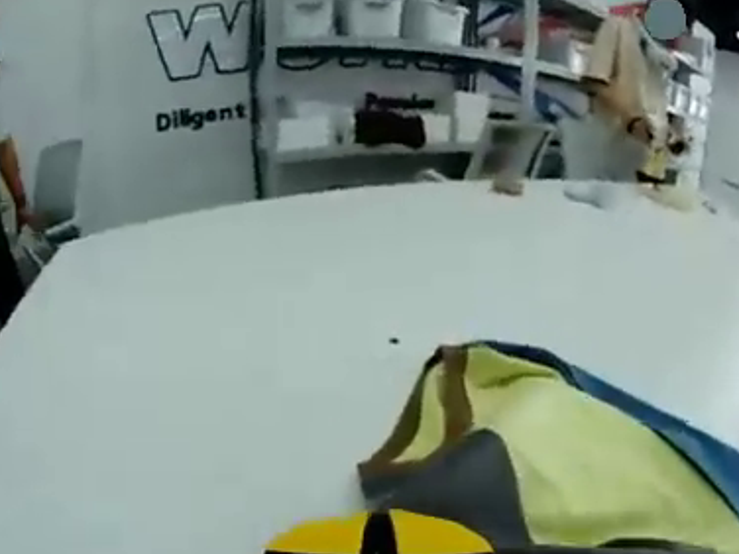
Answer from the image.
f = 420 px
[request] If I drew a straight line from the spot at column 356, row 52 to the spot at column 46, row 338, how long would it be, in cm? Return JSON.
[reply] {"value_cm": 248.1}
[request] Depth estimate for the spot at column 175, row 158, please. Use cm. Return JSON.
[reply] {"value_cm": 216.5}
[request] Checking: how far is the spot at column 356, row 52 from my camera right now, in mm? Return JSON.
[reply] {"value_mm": 2357}
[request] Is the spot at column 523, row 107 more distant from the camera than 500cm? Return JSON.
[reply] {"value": false}
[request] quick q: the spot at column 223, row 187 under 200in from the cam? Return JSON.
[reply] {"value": true}
